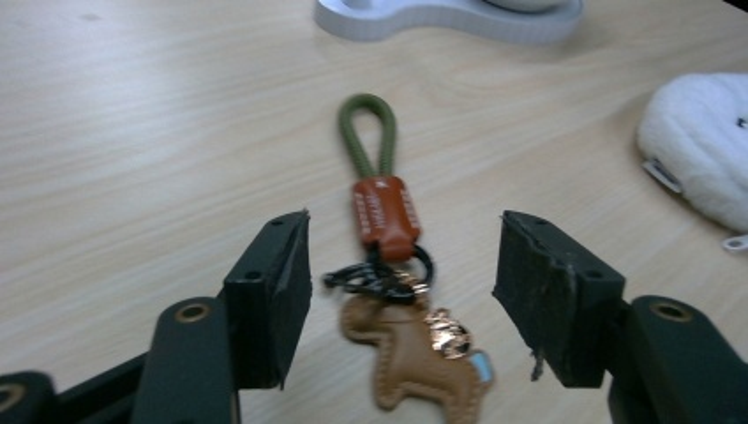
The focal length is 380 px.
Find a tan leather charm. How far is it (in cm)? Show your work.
Pixel: (413, 373)
Endpoints: (405, 397), (425, 309)
Span in the image = √((425 - 405)² + (397 - 309)²) = 90 px
Real span ≈ 3.1 cm
Distance from the camera = focal length · real span / span in the image = 380 · 3.1 / 90 = 13.1 cm
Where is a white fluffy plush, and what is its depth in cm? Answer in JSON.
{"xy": [694, 122], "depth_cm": 20.9}
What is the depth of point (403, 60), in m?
0.253
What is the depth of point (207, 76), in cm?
21.1
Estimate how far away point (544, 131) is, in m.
0.232
